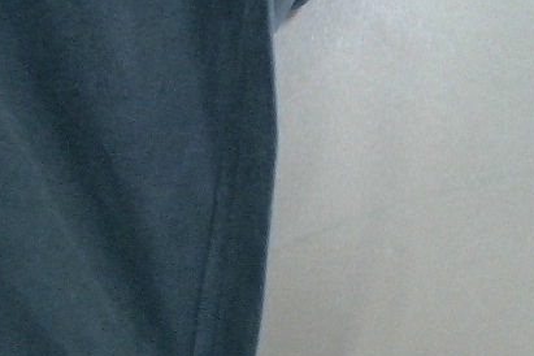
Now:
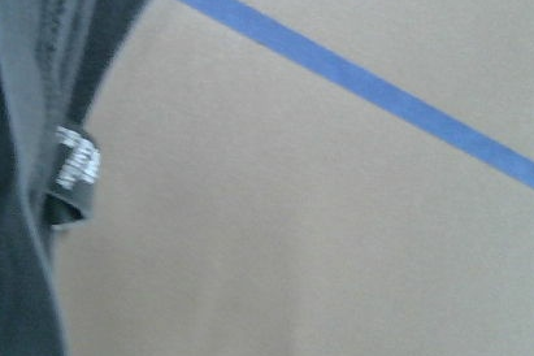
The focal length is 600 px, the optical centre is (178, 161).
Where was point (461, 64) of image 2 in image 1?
out of view
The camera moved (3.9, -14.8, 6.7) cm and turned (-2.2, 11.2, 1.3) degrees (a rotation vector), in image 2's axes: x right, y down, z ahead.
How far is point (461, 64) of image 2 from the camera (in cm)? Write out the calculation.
In image 1: out of view, so can't triangulate
Depth by eye: about 22.7 cm
